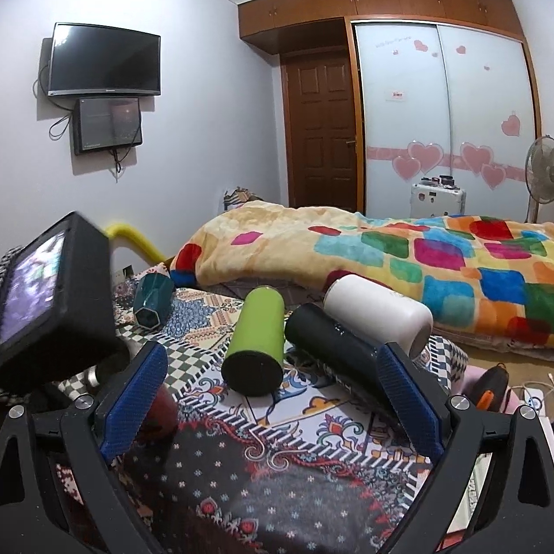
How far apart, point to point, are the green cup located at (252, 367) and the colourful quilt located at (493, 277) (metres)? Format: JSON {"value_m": 0.673}
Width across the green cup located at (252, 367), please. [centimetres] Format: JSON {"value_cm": 5.8}
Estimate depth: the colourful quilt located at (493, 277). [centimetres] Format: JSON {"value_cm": 54.4}
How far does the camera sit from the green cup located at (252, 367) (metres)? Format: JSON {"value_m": 0.260}
